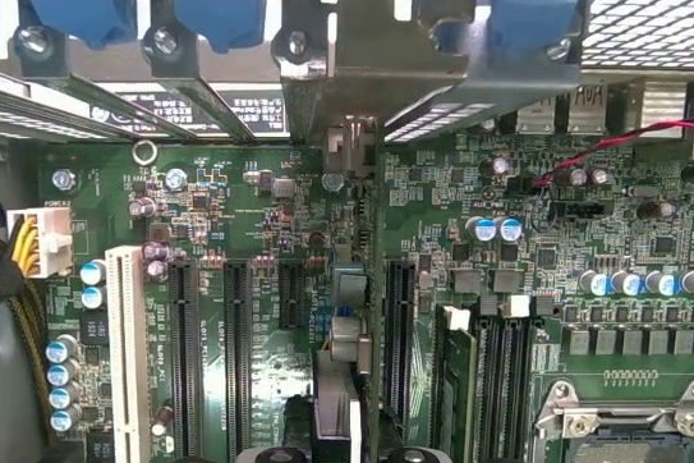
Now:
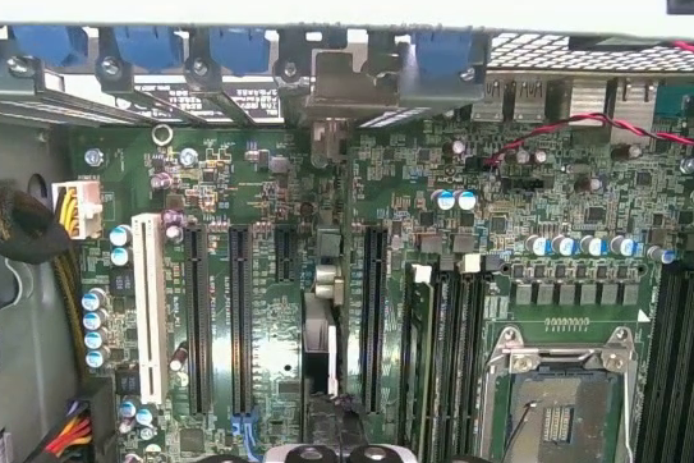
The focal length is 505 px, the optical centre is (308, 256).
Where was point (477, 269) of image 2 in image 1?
[525, 313]
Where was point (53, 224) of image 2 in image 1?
[3, 260]
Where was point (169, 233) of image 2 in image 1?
[151, 269]
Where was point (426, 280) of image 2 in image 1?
[463, 327]
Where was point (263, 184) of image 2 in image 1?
[265, 211]
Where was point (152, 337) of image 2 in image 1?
[130, 395]
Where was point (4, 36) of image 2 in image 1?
out of view
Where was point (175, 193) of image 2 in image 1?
[160, 222]
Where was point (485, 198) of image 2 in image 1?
[530, 227]
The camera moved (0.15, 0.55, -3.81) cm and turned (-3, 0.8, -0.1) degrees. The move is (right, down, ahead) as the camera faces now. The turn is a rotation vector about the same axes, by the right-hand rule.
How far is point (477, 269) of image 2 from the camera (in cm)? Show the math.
In image 1: (525, 313)
Lens distortion: small
With the camera's turn undone = (525, 313) rotated by (3, -0.8, 0.1) degrees = (516, 286)
Shift in x = 516 - 477 = 39 px
Pixels from centre = 516 - 308 = 208 px
Depth = (focal length × move right - pixels from centre × move ahead) / shift = (505 × 0.15 - 208 × (-3.81)) / 39 = (75.75 - (-792.48)) / 39 = 868.23 / 39 = 22.3 cm
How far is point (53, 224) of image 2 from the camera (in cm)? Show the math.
In image 1: (3, 260)
Lens distortion: small
With the camera's turn undone = (3, 260) rotated by (3, -0.8, 0.1) degrees = (-7, 233)
Shift in x = -7 - 53 = -60 px
Pixels from centre = -7 - 308 = -315 px
Depth = (focal length × move right - pixels from centre × move ahead) / shift = (505 × 0.15 - (-315) × (-3.81)) / (-60) = (75.75 - 1200.15) / (-60) = -1124.4 / (-60) = 18.7 cm
